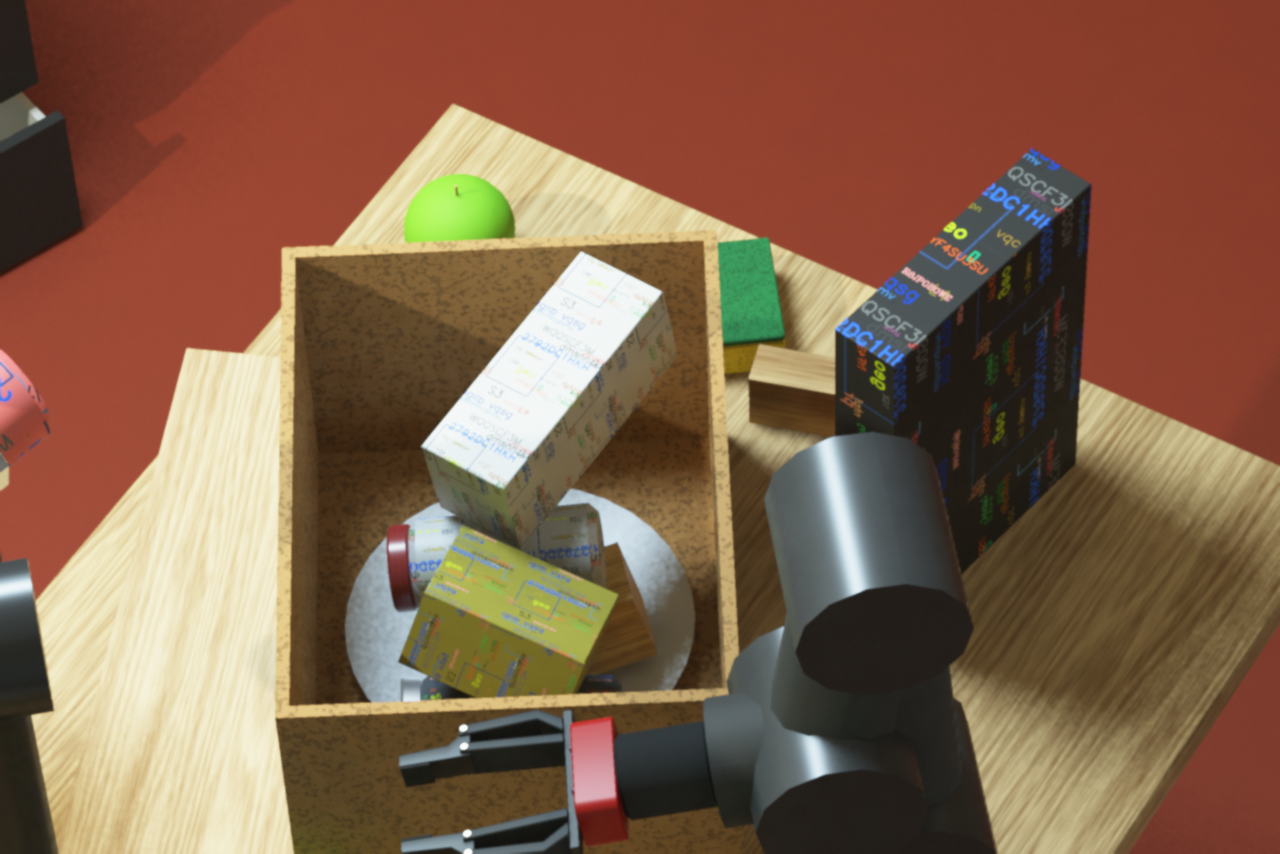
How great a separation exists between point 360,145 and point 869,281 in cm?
50.5

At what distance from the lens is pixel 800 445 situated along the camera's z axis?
3845 mm

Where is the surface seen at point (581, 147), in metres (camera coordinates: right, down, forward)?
(-0.055, -0.262, 4.993)

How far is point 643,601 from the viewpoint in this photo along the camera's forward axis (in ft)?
12.264

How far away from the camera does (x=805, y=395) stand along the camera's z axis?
382.0cm

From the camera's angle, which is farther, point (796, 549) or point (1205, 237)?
point (1205, 237)

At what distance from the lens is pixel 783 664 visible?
3.246 meters

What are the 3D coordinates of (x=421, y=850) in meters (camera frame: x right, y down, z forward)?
(-0.135, 0.262, 3.300)

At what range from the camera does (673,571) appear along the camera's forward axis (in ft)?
12.285

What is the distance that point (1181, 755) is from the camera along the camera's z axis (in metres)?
3.667

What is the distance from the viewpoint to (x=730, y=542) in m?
3.511

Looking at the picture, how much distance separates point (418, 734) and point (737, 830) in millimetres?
239

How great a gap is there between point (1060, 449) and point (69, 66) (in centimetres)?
157.9

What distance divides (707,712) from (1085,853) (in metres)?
0.431

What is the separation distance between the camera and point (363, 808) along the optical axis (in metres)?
3.513

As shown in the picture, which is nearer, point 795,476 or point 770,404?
point 795,476

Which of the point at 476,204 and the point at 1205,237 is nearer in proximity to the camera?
the point at 476,204
